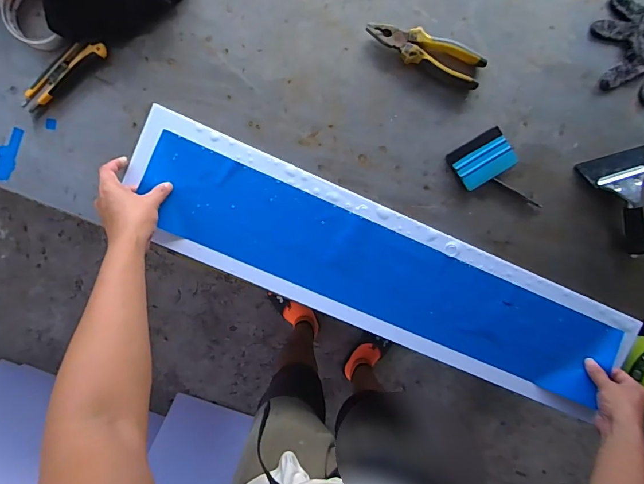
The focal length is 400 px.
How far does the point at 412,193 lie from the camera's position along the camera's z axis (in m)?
0.66

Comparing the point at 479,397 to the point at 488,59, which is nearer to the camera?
the point at 488,59

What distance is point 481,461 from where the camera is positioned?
1529 millimetres

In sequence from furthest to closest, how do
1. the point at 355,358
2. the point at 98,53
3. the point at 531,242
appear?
1. the point at 355,358
2. the point at 531,242
3. the point at 98,53

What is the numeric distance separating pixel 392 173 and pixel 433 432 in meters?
1.24

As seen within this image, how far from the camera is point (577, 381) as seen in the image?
681mm

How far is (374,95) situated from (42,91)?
19.77 inches

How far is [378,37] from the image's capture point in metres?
0.61

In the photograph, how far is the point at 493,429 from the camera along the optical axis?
1512mm

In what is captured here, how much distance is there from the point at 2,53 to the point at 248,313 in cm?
100.5

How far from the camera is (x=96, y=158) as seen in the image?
24.85 inches

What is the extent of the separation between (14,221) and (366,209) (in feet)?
4.23

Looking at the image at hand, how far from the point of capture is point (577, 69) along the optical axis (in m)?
0.64

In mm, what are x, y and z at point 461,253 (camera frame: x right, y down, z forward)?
(235, 19, 661)

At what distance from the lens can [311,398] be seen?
2.895 feet

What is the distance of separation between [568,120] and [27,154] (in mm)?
866

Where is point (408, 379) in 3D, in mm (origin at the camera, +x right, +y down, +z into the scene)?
(325, 516, 1479)

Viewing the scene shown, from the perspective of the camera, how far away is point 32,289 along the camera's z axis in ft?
4.52

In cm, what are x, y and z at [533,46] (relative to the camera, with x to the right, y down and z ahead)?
(34.6, -31.9, 64.5)

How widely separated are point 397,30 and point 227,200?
0.37 meters

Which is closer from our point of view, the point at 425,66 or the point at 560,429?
the point at 425,66

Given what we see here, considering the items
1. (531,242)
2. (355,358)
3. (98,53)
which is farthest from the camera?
(355,358)

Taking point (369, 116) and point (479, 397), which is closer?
point (369, 116)
